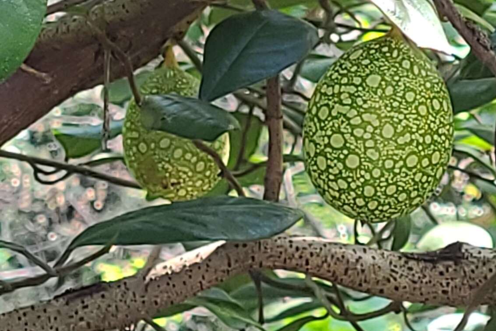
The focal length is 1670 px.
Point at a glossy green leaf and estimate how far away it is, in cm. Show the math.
Position in the image: (193, 222)
Opposite edges: (71, 242), (300, 213)
Size in pixels = √((300 − 71)² + (242 − 213)²) = 231 px
Physical size ≈ 8.5 cm
Distance = focal length × physical size ÷ size in pixels = 1670 × 8.5 ÷ 231 = 61.5 cm
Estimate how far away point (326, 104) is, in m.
0.600
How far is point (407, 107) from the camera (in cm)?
59.6
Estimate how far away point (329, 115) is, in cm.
59.9
